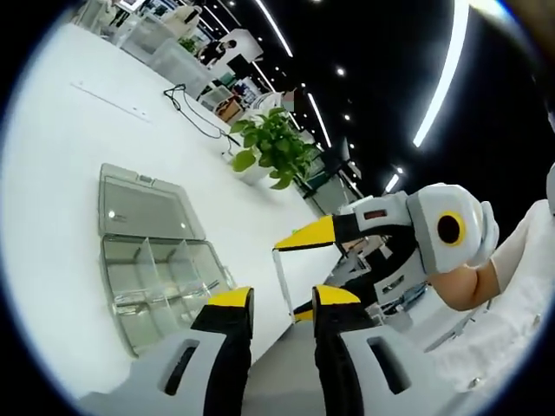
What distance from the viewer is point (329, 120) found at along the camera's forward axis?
486.0 cm

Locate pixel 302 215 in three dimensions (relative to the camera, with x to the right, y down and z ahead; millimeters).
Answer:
(144, 57, 1257)

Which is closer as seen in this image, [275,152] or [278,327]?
[278,327]

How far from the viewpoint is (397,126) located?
2821 millimetres

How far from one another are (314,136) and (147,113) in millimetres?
5508

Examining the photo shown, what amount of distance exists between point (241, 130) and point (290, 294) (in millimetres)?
551

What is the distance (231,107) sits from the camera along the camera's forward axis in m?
3.86

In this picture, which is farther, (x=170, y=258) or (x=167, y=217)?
(x=167, y=217)

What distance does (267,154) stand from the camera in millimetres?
629

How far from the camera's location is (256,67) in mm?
4221

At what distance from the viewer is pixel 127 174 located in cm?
18.6

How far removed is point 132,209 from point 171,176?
170 mm

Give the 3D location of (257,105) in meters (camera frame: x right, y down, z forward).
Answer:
(-0.189, -0.822, 1.304)

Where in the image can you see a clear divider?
[282, 282]

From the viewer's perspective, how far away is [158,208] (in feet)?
0.73

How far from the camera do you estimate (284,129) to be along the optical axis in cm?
64.3

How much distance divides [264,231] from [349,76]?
3874mm

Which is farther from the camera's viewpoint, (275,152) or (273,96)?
(273,96)
